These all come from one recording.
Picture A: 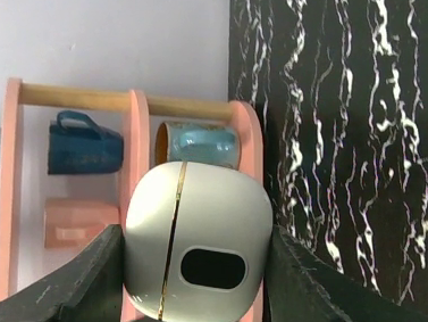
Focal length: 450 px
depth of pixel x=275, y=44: Approx. 65.9 cm
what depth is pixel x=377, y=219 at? Approx. 43.8 cm
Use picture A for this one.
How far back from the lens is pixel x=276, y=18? Approx. 65.9 cm
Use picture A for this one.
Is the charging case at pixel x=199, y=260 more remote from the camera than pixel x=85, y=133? No
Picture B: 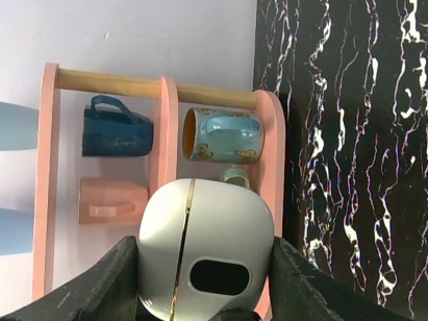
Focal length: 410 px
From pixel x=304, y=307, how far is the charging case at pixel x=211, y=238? Approx. 4.6 cm
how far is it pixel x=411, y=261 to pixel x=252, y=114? Approx. 32.6 cm
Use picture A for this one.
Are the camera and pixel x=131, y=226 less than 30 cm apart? Yes
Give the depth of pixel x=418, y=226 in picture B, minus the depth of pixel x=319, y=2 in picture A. -17.1 cm
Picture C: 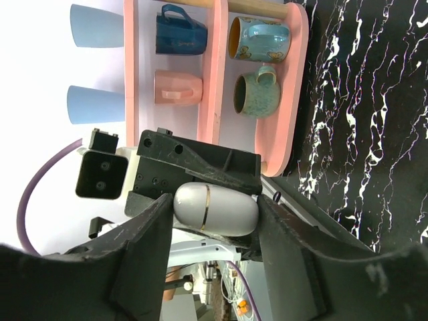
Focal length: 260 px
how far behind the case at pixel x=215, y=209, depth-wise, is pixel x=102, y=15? Approx. 38.7 cm
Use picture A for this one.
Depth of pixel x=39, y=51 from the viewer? Approx. 74.8 cm
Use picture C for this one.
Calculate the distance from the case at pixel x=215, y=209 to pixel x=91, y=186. Approx. 14.5 cm
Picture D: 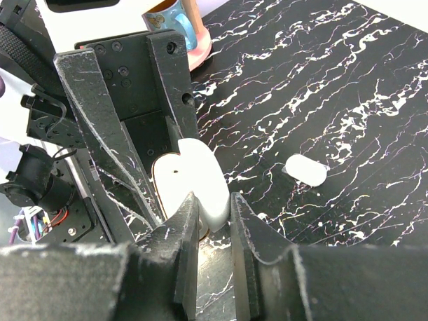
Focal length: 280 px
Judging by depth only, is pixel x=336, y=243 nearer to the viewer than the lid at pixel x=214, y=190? No
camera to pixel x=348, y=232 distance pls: Approx. 40.2 cm
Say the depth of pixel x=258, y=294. Approx. 5.1 cm
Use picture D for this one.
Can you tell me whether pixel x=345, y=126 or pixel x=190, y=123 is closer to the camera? Pixel x=190, y=123
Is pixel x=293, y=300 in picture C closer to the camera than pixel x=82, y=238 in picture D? Yes
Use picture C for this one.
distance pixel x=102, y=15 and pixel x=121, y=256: Approx. 58.1 cm
